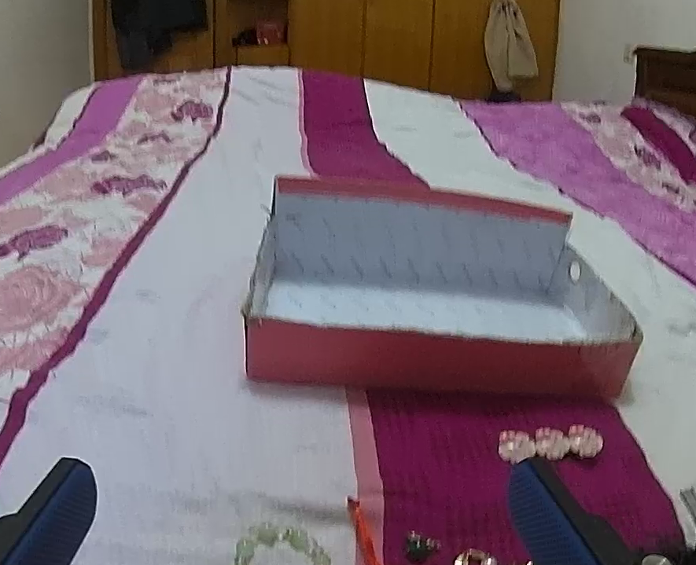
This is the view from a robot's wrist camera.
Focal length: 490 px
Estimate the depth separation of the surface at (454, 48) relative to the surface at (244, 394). 87.1 inches
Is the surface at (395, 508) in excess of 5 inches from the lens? yep
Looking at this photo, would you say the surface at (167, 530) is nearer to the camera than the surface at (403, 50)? yep
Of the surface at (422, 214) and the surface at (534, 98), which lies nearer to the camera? the surface at (422, 214)
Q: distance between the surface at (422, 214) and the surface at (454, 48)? 98.5 inches
